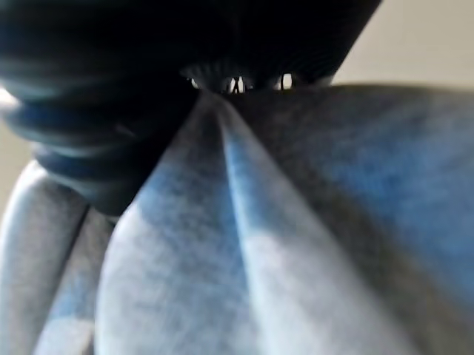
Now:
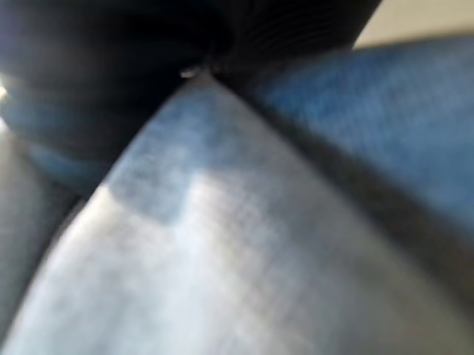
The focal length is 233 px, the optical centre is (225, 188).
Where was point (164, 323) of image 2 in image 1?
out of view
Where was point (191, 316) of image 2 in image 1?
out of view
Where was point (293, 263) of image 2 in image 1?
out of view
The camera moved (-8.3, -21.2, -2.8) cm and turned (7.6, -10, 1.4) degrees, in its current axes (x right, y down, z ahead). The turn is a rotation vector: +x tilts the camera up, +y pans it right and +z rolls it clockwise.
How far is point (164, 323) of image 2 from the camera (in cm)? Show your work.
In image 1: out of view, so can't triangulate
Estimated depth ≈ 3.9 cm
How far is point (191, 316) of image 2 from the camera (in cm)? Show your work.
In image 1: out of view, so can't triangulate
Estimated depth ≈ 3.8 cm
